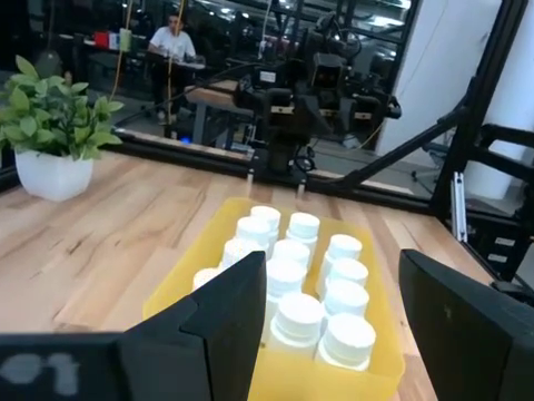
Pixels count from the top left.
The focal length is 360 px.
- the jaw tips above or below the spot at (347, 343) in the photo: above
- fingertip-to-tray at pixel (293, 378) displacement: 1.8 cm left, 12.8 cm down, 8.2 cm forward
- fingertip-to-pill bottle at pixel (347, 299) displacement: 2.5 cm right, 12.0 cm down, 15.7 cm forward
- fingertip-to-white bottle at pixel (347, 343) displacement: 2.0 cm right, 12.0 cm down, 10.5 cm forward
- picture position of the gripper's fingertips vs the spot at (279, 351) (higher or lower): higher
